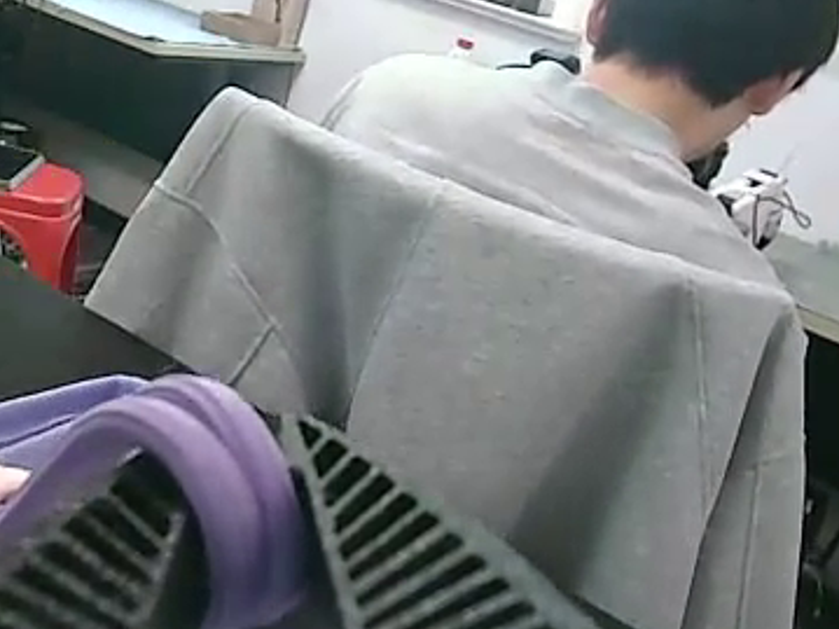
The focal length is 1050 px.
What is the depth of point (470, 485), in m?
0.86
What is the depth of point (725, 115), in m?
0.95
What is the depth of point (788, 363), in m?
0.83
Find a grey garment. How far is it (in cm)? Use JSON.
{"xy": [590, 391], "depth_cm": 84.7}
